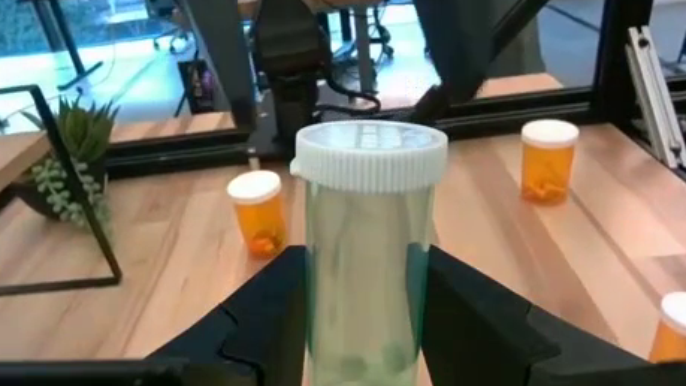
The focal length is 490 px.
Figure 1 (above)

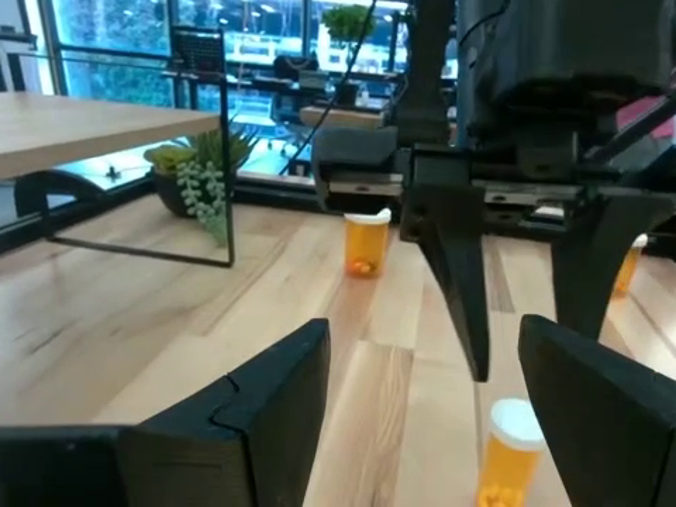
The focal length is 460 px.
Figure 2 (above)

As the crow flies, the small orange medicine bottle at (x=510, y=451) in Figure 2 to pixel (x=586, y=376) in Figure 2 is 13.5 cm.
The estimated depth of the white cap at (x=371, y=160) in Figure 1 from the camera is 7.5 cm.
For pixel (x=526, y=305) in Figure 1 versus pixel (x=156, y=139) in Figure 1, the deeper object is pixel (x=156, y=139) in Figure 1.
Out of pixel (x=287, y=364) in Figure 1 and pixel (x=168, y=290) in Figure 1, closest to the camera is pixel (x=287, y=364) in Figure 1.
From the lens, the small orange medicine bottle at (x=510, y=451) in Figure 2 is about 18.8 cm away.
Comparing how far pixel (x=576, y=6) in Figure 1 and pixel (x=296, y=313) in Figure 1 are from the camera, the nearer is pixel (x=296, y=313) in Figure 1.
